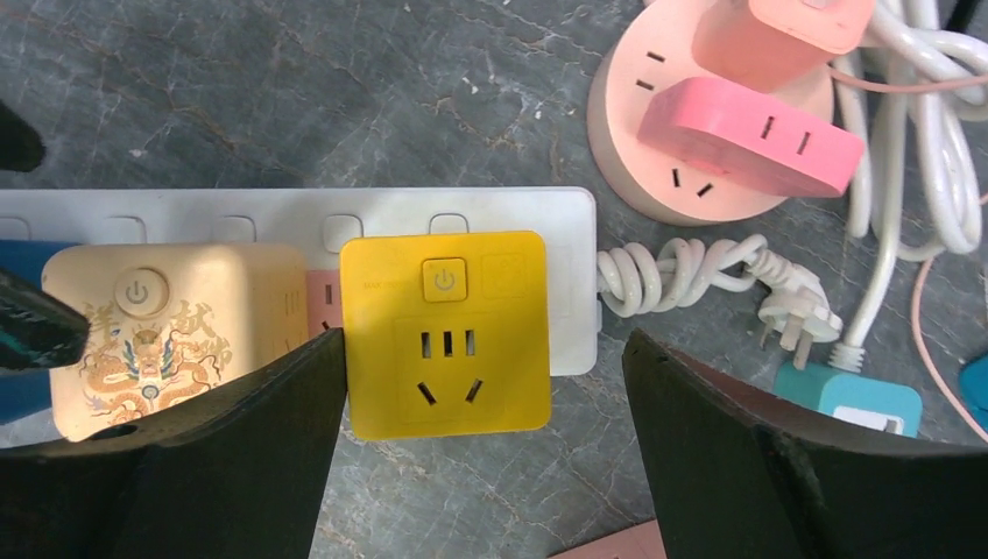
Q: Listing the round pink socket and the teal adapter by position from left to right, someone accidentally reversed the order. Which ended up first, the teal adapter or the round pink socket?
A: the teal adapter
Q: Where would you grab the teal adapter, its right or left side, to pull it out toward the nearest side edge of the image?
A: right
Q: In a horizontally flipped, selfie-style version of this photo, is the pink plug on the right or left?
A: left
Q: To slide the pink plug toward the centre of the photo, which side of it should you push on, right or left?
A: right
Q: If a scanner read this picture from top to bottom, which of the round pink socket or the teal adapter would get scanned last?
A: the teal adapter
